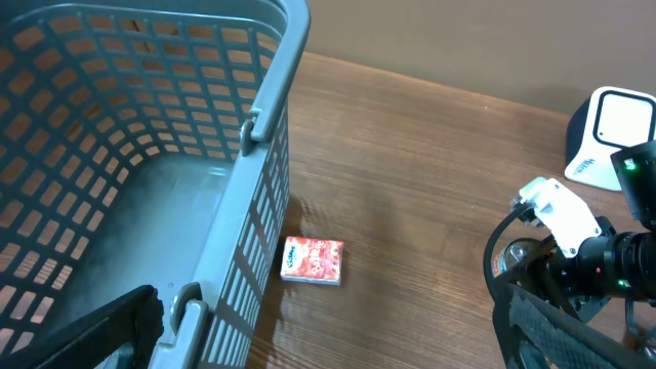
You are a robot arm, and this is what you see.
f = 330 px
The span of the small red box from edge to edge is 7.2 cm.
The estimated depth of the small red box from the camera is 40.8 cm.
